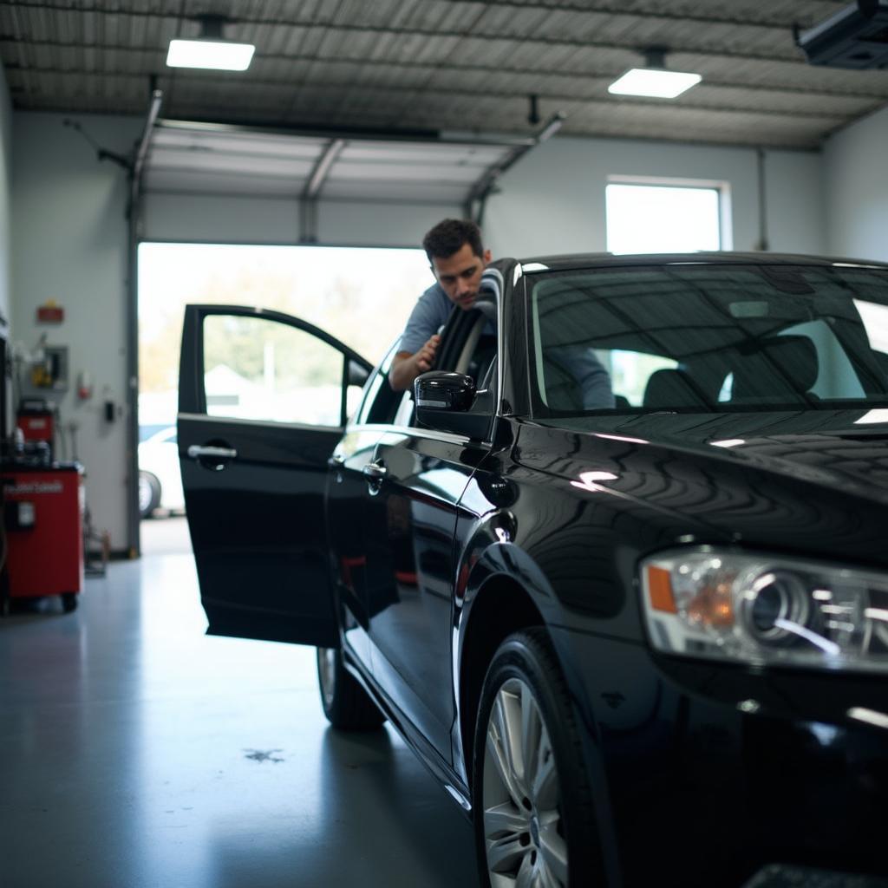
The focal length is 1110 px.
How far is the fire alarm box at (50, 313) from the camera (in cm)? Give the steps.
Edge pixels: (35, 313), (65, 313)
True span ≈ 28.3 cm
Span in the image = 65 − 35 = 30 px
Depth = focal length × true span ÷ span in the image = 1110 × 28.3 ÷ 30 = 1047.1 cm
